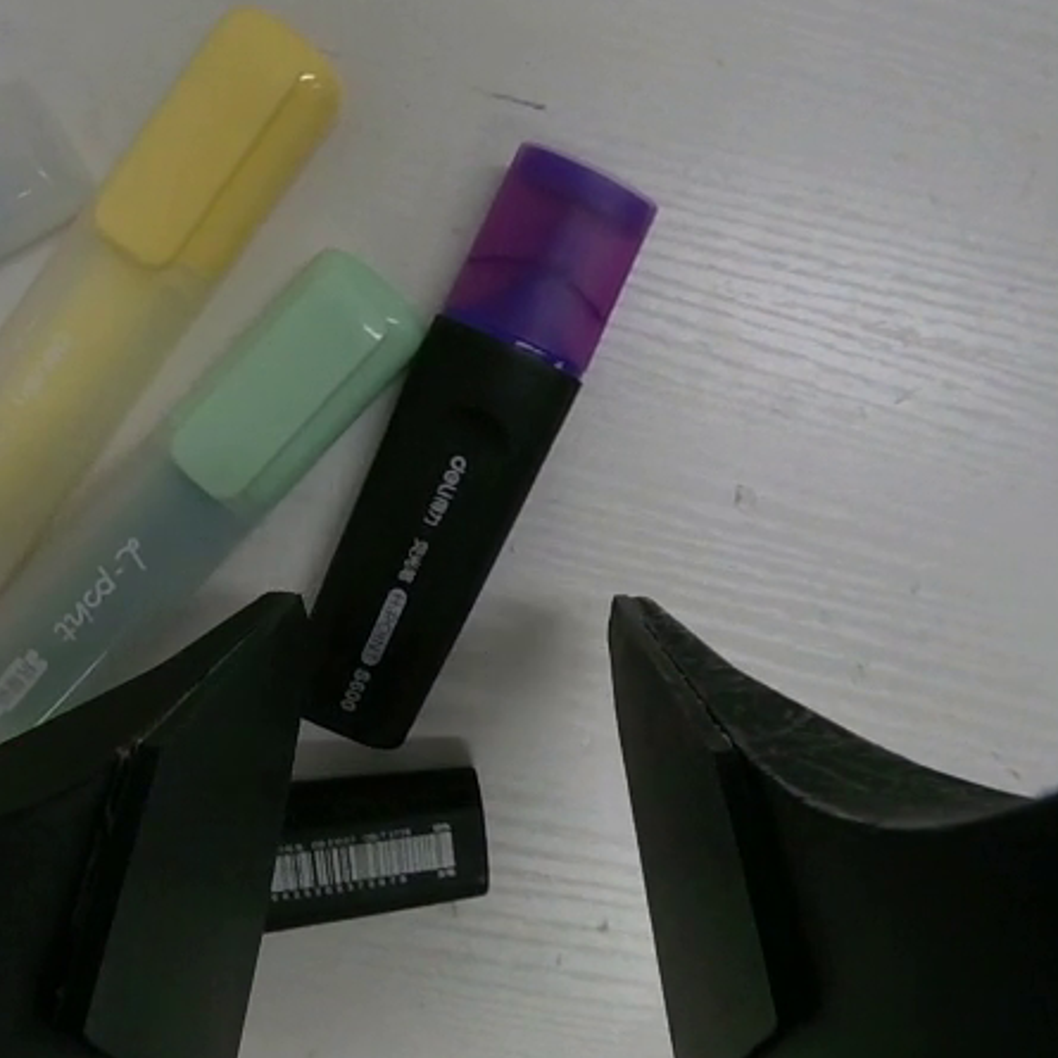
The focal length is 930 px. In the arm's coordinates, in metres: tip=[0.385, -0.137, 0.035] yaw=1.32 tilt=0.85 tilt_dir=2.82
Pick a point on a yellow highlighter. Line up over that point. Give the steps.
Yellow highlighter: at (250, 108)
Going straight down, the gripper lands at: (453, 604)
Error right in the picture ≈ -0.032 m
Error up in the picture ≈ 0.082 m
Picture right, in the arm's axes = (cos(yaw), sin(yaw)) = (cos(1.32), sin(1.32)) = (0.248, 0.969)
Picture up, in the arm's axes = (-sin(yaw), cos(yaw)) = (-0.969, 0.248)
Move = error right × picture right + error up × picture up = -0.032 × (0.248, 0.969) + 0.082 × (-0.969, 0.248) = (-0.087, -0.011) m
Target = tip + move = (0.385, -0.137) + (-0.087, -0.011) = (0.298, -0.148) m
Length of the move = √((-0.087)² + (-0.011)²) = 0.088 m
Lined up already (within 0.02 m)? 0.088 ≥ 0.02, so no
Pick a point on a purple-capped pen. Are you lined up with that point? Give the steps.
Purple-capped pen: at (498, 369)
Going straight down, the gripper lands at: (453, 604)
Error right in the picture ≈ 0.007 m
Error up in the picture ≈ 0.040 m
Picture right, in the arm's axes = (cos(yaw), sin(yaw)) = (cos(1.32), sin(1.32)) = (0.248, 0.969)
Picture up, in the arm's axes = (-sin(yaw), cos(yaw)) = (-0.969, 0.248)
Move = error right × picture right + error up × picture up = 0.007 × (0.248, 0.969) + 0.040 × (-0.969, 0.248) = (-0.037, 0.017) m
Target = tip + move = (0.385, -0.137) + (-0.037, 0.017) = (0.348, -0.120) m
Length of the move = √((-0.037)² + 0.017²) = 0.041 m
Lined up (within 0.02 m)? 0.041 ≥ 0.02, so no
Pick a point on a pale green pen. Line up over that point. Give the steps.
Pale green pen: at (338, 334)
Going straight down, the gripper lands at: (453, 604)
Error right in the picture ≈ -0.019 m
Error up in the picture ≈ 0.046 m
Picture right, in the arm's axes = (cos(yaw), sin(yaw)) = (cos(1.32), sin(1.32)) = (0.248, 0.969)
Picture up, in the arm's axes = (-sin(yaw), cos(yaw)) = (-0.969, 0.248)
Move = error right × picture right + error up × picture up = -0.019 × (0.248, 0.969) + 0.046 × (-0.969, 0.248) = (-0.049, -0.007) m
Target = tip + move = (0.385, -0.137) + (-0.049, -0.007) = (0.336, -0.144) m
Length of the move = √((-0.049)² + (-0.007)²) = 0.049 m
Lined up already (within 0.02 m)? 0.049 ≥ 0.02, so no
